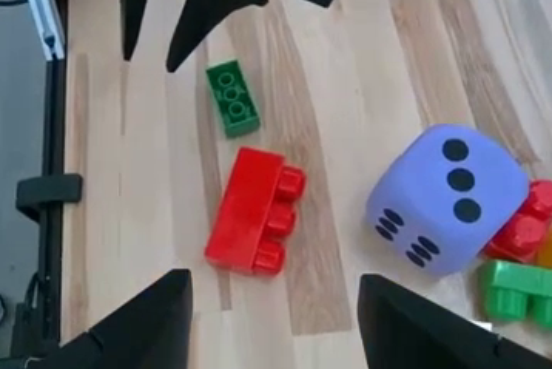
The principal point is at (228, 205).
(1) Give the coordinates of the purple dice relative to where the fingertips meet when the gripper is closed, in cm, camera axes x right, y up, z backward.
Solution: (13.5, 3.0, -21.5)
